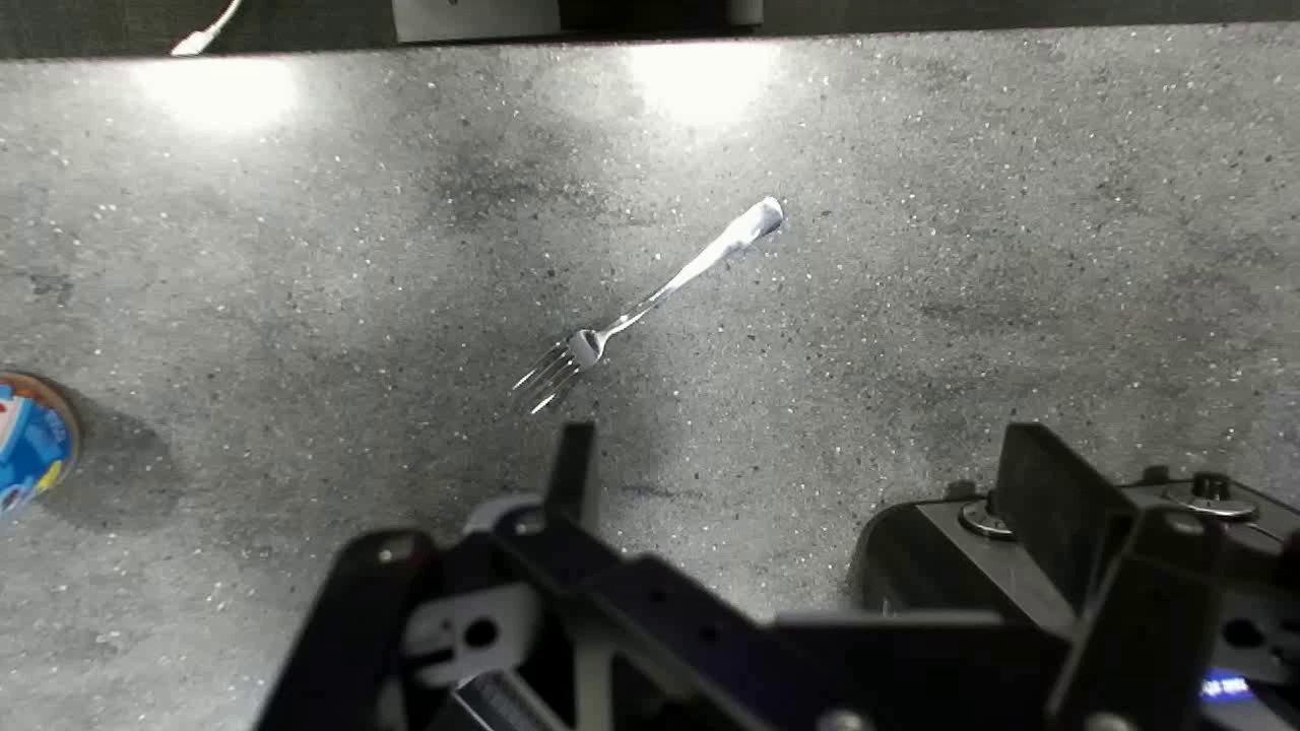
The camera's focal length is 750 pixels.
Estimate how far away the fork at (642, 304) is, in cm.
45.9
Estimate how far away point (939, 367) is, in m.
0.49
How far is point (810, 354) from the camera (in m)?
0.48
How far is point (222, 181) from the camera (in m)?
0.41
